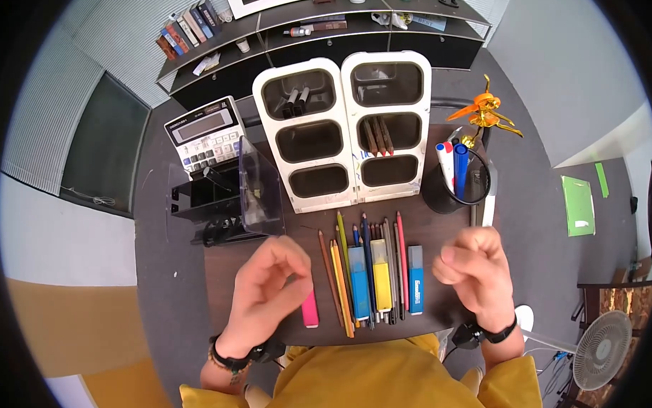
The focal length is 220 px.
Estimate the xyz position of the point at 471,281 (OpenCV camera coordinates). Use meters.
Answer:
(0.149, 0.079, 0.179)

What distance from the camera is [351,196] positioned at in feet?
1.13

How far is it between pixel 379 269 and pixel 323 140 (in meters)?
0.21

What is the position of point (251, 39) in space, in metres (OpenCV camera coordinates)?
(-0.482, -1.039, 1.043)

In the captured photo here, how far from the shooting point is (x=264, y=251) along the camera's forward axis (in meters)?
0.20

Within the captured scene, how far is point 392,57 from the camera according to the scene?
0.19 meters

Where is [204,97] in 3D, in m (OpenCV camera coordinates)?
(-0.809, -0.709, 1.168)

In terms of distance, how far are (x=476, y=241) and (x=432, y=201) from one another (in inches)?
7.45

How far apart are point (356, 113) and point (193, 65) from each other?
4.925ft

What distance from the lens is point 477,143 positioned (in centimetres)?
33.6

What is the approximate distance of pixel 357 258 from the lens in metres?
0.33

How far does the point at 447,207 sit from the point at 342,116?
246mm

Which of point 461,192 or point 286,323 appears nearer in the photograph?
point 461,192

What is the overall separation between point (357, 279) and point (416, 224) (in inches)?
5.43

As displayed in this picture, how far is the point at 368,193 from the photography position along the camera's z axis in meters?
0.34

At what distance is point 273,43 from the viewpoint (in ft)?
3.40

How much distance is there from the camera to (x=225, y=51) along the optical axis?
1075mm

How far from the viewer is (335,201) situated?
0.35 m

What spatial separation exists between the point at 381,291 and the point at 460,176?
213 mm
